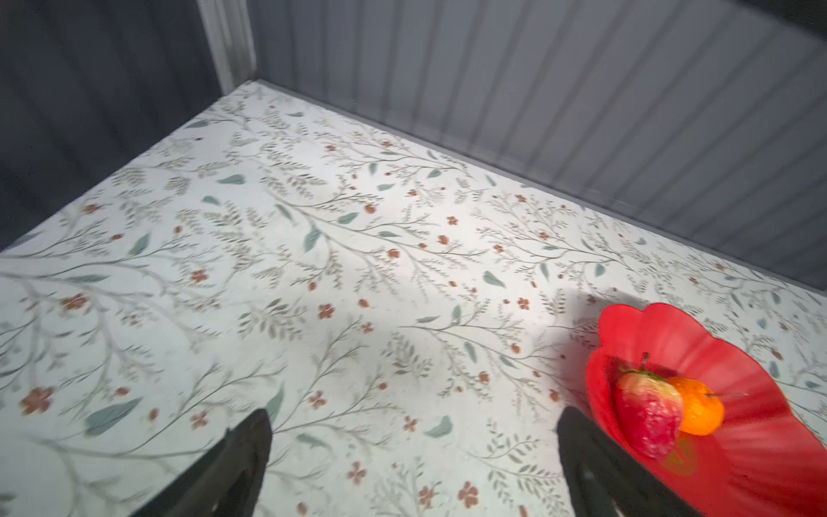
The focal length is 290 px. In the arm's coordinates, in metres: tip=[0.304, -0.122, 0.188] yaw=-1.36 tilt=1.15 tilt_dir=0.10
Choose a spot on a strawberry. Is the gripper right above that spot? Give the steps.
Strawberry: pixel (647, 399)
Spot straight below the gripper: (358, 473)
Error right in the image ≈ 0.261 m
Error up in the image ≈ 0.052 m
Image right, in the arm's axes = (cos(yaw), sin(yaw)) = (cos(-1.36), sin(-1.36)) = (0.209, -0.978)
Image up, in the arm's axes = (-sin(yaw), cos(yaw)) = (0.978, 0.209)
Move = error right * image right + error up * image up = 0.261 * (0.209, -0.978) + 0.052 * (0.978, 0.209) = (0.105, -0.244) m
Goal = tip + move = (0.304, -0.122) + (0.105, -0.244) = (0.409, -0.366) m
Length of the move = sqrt(0.105^2 + (-0.244)^2) = 0.266 m
Lined up (within 0.02 m)? 0.266 >= 0.02, so no
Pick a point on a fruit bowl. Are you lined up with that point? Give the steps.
Fruit bowl: pixel (753, 469)
Spot straight below the gripper: (358, 473)
Error right in the image ≈ 0.398 m
Error up in the image ≈ 0.004 m
Image right, in the arm's axes = (cos(yaw), sin(yaw)) = (cos(-1.36), sin(-1.36)) = (0.209, -0.978)
Image up, in the arm's axes = (-sin(yaw), cos(yaw)) = (0.978, 0.209)
Move = error right * image right + error up * image up = 0.398 * (0.209, -0.978) + 0.004 * (0.978, 0.209) = (0.087, -0.388) m
Goal = tip + move = (0.304, -0.122) + (0.087, -0.388) = (0.391, -0.510) m
Length of the move = sqrt(0.087^2 + (-0.388)^2) = 0.398 m
Lined up (within 0.02 m)? 0.398 >= 0.02, so no
